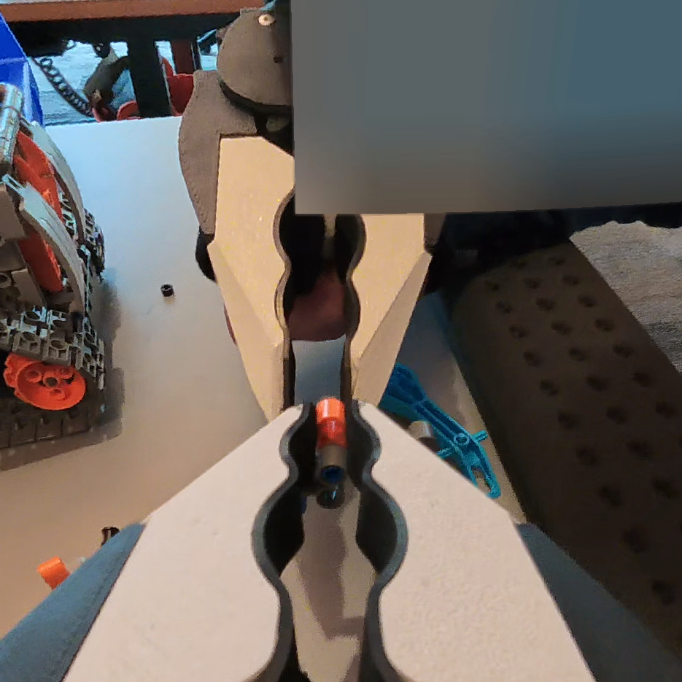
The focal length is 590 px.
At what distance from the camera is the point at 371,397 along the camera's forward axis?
0.553 feet

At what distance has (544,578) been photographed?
0.079 metres

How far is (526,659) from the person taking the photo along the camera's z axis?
66 millimetres

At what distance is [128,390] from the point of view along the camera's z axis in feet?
1.017

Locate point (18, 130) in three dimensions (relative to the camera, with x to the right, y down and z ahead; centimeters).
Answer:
(-14.3, -8.7, 28.5)

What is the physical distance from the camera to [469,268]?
1.183 ft

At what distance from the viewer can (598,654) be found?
0.066 m

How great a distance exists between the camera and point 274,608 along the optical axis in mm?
73

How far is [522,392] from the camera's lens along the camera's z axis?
0.279 m

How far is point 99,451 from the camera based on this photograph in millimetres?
276
